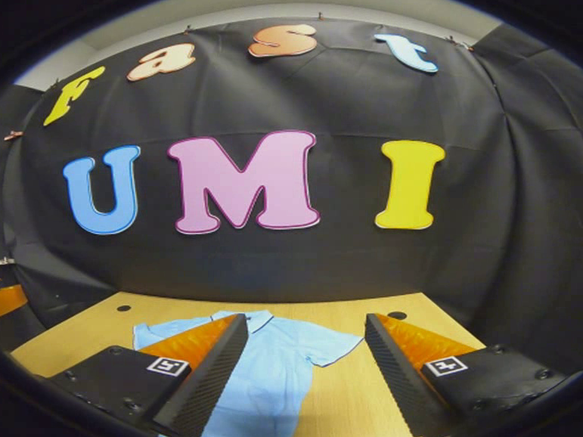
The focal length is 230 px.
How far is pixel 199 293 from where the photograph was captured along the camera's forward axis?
0.669 m

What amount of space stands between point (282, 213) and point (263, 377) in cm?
44.0

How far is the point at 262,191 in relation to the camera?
0.555 m

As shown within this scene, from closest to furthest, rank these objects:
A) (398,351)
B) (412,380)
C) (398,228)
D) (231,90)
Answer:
(412,380), (398,351), (231,90), (398,228)

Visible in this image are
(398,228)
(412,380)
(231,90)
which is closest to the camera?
(412,380)

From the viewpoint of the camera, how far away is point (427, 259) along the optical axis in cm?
61.6

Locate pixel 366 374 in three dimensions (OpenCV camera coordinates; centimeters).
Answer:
(14.7, 35.5, 33.4)

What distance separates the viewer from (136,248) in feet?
2.002

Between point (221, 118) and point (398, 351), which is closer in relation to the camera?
point (398, 351)

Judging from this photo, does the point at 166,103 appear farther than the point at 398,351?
Yes

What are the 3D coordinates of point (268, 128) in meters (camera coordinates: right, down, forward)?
(-0.059, -0.247, 0.507)

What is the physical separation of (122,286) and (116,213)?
338 mm

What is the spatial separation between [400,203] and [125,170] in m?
0.798

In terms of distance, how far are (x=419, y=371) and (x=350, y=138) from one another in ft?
1.795

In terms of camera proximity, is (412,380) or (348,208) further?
(348,208)

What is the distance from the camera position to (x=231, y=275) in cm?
64.1

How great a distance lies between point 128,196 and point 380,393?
2.766 feet

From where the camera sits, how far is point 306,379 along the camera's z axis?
1.124 feet

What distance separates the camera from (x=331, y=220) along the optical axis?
57.9 cm

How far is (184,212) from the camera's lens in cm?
57.0

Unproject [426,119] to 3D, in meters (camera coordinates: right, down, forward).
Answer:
(0.362, -0.319, 0.482)

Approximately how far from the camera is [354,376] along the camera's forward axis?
13.16 inches

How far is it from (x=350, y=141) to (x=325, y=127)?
7.2 cm
